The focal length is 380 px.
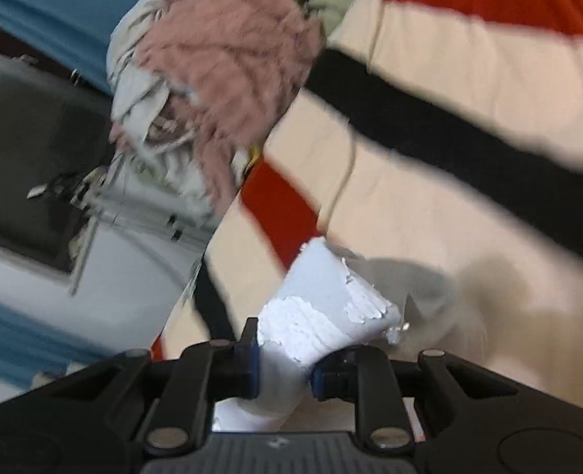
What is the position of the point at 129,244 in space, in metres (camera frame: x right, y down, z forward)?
(-0.766, 0.037, 1.694)

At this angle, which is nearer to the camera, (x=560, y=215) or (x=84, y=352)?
(x=560, y=215)

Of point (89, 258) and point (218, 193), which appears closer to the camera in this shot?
point (218, 193)

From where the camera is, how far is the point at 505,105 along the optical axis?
0.29 metres

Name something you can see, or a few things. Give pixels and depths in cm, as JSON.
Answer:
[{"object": "bedspread", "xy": [505, 89], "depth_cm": 29.2}]

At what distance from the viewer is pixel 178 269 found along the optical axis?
1.70m

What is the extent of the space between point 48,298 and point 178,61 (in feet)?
4.71

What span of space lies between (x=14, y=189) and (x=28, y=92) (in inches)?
18.85

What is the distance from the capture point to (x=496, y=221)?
0.27 metres

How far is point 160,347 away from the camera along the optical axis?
695 millimetres

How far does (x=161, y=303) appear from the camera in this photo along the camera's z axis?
1.86m

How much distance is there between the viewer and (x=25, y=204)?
1537 millimetres

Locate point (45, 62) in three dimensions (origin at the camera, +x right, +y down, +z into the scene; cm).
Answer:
(-110.6, -79.2, 133.2)

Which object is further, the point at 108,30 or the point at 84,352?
the point at 84,352

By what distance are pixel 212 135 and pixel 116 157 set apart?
27.03 inches

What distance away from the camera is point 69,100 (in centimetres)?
144.4

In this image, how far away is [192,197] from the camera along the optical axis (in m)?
1.26

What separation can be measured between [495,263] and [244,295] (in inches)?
13.63
